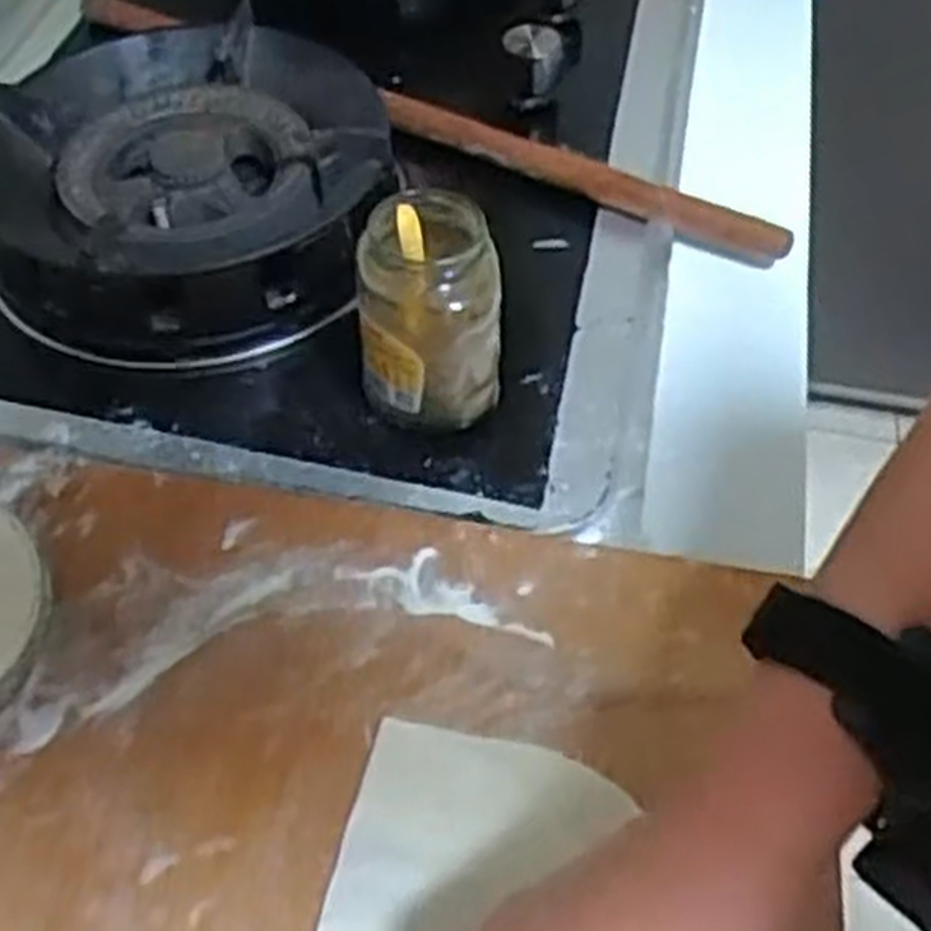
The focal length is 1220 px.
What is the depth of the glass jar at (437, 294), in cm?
56.5
